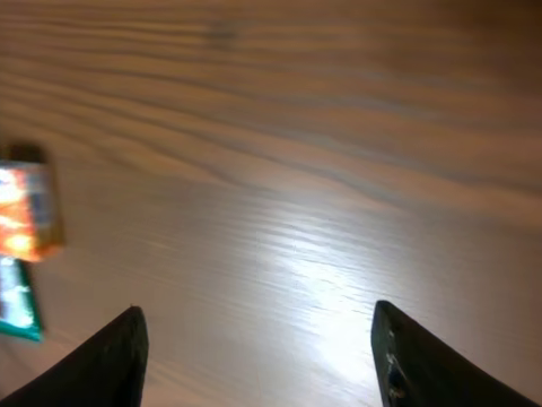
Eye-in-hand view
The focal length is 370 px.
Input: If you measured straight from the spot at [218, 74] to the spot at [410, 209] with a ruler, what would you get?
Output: approx. 12.7cm
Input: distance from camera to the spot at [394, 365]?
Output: approx. 8.0cm
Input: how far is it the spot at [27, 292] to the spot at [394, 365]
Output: approx. 35.7cm
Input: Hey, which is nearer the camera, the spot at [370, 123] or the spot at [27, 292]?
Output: the spot at [370, 123]
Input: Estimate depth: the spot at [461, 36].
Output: approx. 16.1cm
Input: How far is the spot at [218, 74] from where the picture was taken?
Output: approx. 20.6cm
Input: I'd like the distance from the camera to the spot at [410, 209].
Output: approx. 18.9cm
